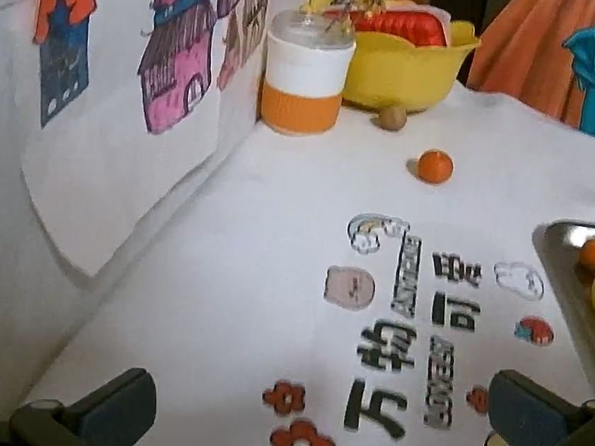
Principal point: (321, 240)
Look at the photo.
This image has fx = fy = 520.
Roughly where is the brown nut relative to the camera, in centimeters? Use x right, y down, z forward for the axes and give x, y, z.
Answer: [7.3, -13.5, 53.1]
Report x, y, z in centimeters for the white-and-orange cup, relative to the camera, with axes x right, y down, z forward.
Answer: [-1.3, -15.4, 45.6]
